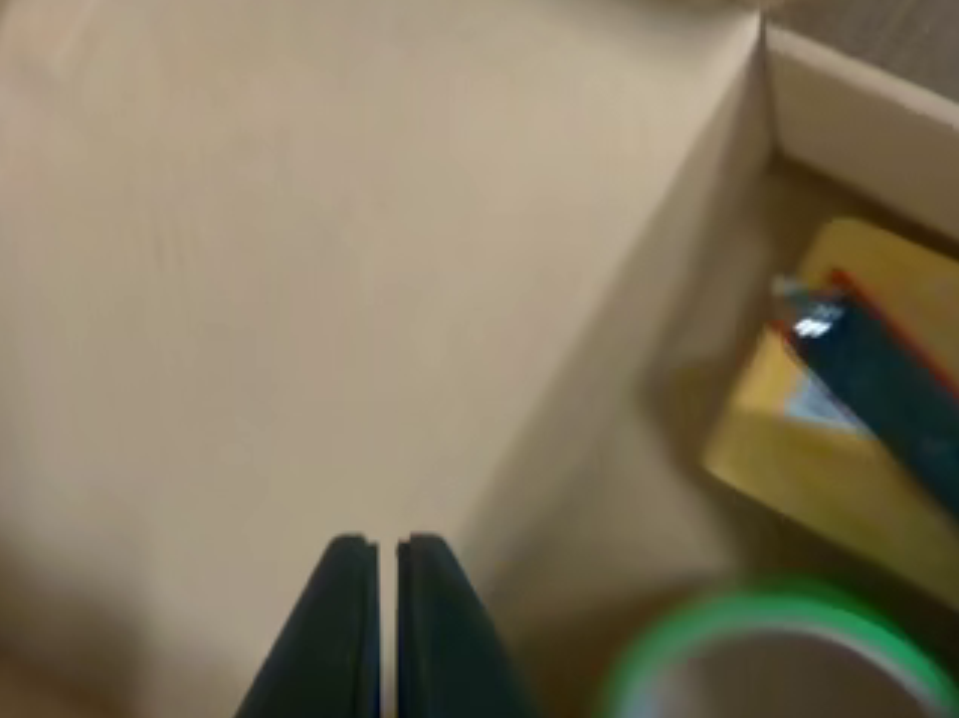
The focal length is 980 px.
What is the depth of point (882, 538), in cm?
25.0
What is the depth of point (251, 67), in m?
0.189
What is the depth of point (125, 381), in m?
0.196
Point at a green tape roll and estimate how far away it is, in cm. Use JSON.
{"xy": [770, 686], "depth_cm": 26.5}
